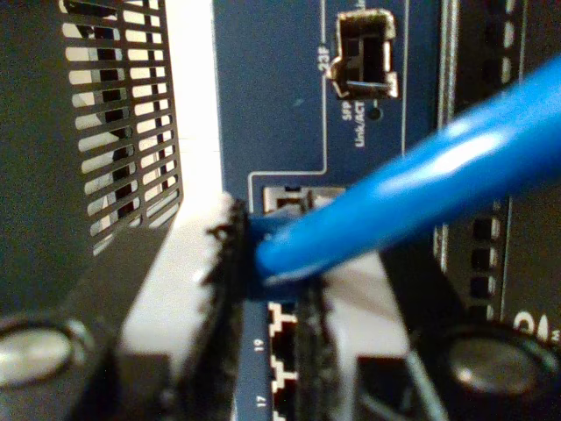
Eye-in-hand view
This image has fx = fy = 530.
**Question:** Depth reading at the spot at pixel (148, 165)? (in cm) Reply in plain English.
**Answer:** Measured from the camera, the spot at pixel (148, 165) is 44.1 centimeters away.

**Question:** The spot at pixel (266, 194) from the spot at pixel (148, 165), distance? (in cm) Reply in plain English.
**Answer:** The spot at pixel (266, 194) and the spot at pixel (148, 165) sit about 34.8 centimeters from each other.

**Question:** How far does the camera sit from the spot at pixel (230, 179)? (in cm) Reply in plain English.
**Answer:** The range from the camera to the spot at pixel (230, 179) is 11.2 centimeters.

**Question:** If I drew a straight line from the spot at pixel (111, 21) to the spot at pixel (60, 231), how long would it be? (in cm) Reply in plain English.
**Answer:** distance from the spot at pixel (111, 21) to the spot at pixel (60, 231) is roughly 15.9 centimeters

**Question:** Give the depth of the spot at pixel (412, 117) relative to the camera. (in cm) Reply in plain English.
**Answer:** The spot at pixel (412, 117) sits 10.3 centimeters from the camera.

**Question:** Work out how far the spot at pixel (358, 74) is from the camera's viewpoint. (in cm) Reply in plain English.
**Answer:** Measured from the camera, the spot at pixel (358, 74) is 10.2 centimeters away.

